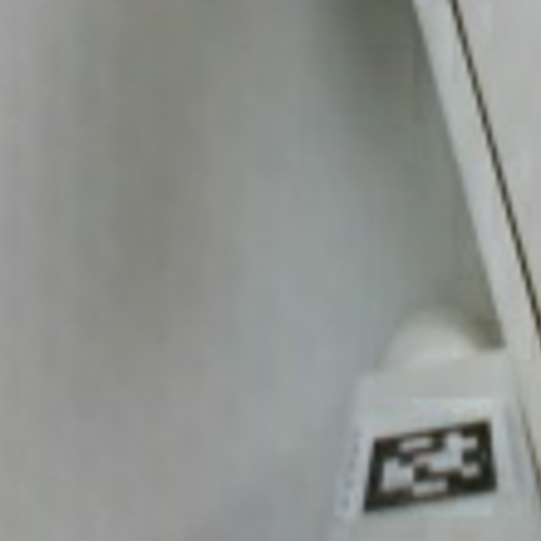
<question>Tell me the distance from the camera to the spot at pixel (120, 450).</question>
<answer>0.197 meters</answer>
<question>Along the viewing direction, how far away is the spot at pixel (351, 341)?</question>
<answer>0.182 meters</answer>
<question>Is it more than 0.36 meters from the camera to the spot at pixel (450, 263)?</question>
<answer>no</answer>
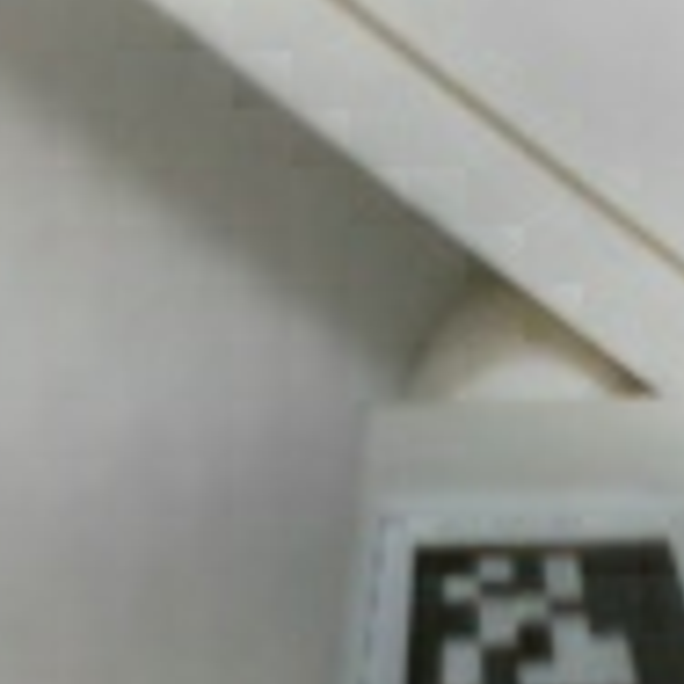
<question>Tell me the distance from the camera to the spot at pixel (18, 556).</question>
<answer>0.148 meters</answer>
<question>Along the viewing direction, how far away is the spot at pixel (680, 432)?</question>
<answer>0.104 meters</answer>
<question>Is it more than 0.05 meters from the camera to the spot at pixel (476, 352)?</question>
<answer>yes</answer>
